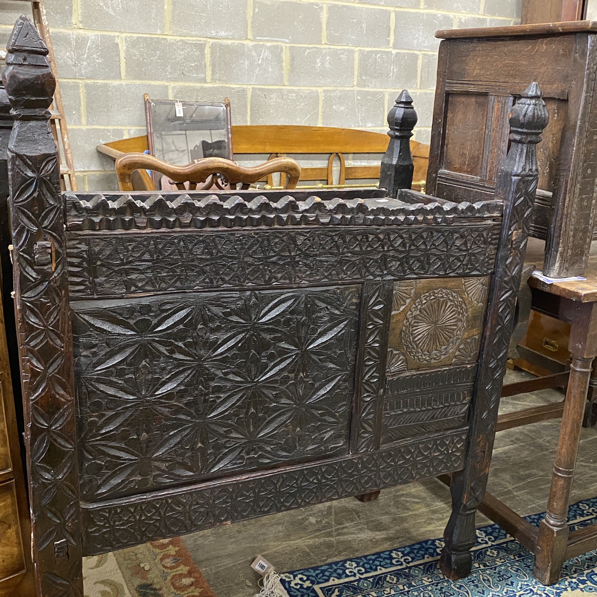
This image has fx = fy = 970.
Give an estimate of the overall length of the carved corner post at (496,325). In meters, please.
In the real world, the longest dimension of the carved corner post at (496,325) is about 1.11 m.

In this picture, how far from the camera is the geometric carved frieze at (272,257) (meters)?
From where the picture was taken, the geometric carved frieze at (272,257) is about 1.89 m away.

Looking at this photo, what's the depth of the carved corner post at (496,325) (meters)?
The depth of the carved corner post at (496,325) is 2.15 m.

